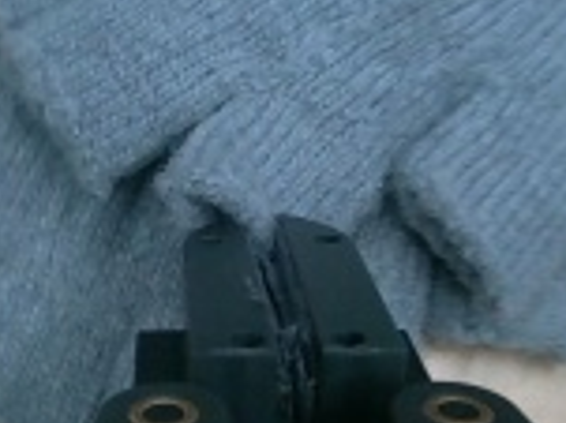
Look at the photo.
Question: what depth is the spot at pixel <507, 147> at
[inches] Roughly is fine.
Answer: 5 inches

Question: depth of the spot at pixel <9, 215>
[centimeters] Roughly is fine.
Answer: 10 centimeters

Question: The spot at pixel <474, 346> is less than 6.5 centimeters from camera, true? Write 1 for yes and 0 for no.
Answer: 0

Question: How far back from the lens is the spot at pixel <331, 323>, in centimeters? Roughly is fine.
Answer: 9 centimeters

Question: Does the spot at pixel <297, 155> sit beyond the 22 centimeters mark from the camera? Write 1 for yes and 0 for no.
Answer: 0

